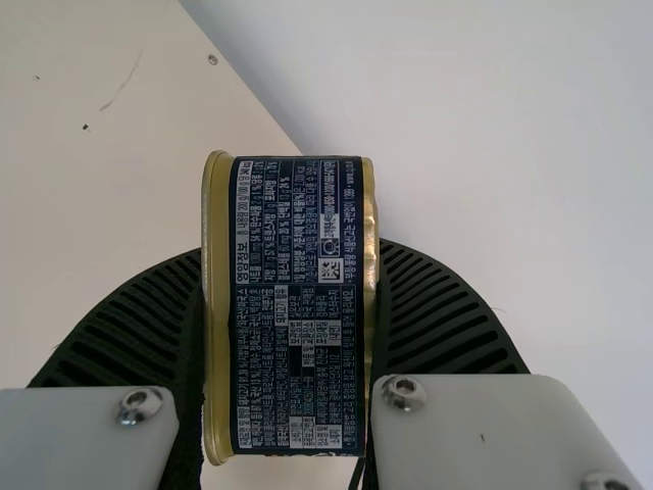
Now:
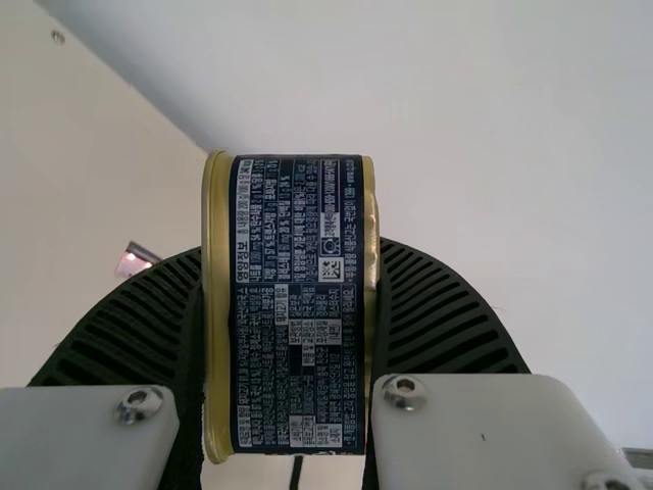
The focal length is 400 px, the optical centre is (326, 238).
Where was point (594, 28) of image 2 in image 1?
out of view
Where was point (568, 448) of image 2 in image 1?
on the gripper
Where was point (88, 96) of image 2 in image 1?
[226, 114]
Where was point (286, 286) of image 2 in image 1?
moved
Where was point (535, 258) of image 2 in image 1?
[641, 332]
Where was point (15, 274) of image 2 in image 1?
[148, 262]
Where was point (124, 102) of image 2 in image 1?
[254, 121]
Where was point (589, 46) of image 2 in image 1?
out of view
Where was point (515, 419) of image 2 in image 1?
on the gripper
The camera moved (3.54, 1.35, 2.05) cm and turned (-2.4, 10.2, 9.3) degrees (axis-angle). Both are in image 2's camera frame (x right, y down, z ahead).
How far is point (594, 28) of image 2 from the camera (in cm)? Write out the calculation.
Same point in image 1: out of view, so can't triangulate
Depth by eye ≈ 44.1 cm
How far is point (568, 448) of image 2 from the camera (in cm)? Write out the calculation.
Same point in image 1: it moves with the camera, so can't triangulate
Depth by eye ≈ 5.8 cm
